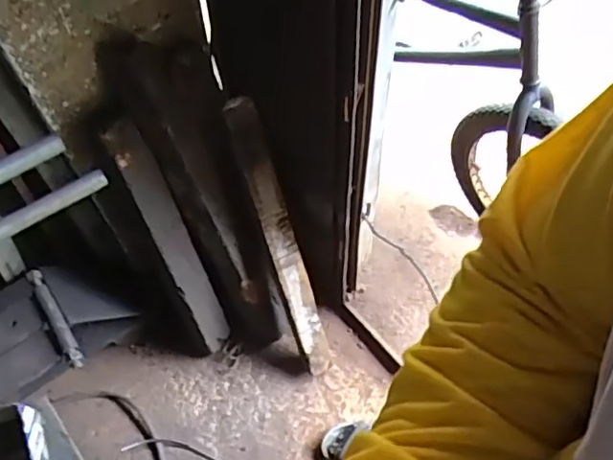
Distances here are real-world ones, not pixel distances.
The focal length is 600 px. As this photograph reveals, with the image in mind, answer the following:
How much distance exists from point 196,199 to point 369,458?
0.84 m

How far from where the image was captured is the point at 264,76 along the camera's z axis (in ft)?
3.25

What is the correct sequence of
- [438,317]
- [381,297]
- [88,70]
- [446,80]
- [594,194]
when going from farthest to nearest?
[381,297] → [446,80] → [88,70] → [438,317] → [594,194]

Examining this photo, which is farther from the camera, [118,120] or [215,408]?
[215,408]

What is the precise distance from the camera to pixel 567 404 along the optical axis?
0.31 m

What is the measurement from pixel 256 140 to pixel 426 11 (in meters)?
0.51

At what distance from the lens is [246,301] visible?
4.162 feet

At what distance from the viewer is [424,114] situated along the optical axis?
1420 mm

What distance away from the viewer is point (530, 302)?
0.31 m

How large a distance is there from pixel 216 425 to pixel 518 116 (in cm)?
89.2

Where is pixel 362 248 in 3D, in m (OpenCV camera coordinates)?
(0.134, 0.045, 1.433)

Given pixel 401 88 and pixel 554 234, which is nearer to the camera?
pixel 554 234

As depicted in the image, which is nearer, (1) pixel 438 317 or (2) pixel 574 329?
(2) pixel 574 329

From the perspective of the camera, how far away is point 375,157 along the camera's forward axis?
43.17 inches

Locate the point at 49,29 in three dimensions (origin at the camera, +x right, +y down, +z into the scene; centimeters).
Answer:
(-35.8, -27.9, 83.3)

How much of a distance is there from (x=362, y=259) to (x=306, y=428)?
0.41 meters

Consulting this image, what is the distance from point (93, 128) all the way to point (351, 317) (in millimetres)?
716

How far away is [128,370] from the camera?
1.34 metres

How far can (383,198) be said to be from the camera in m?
1.59

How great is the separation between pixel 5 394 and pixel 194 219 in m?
0.42

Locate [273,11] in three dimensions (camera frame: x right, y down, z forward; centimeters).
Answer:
(-4.6, -30.2, 82.6)

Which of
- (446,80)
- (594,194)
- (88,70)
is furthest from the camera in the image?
(446,80)

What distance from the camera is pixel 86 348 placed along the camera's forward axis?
1241 millimetres
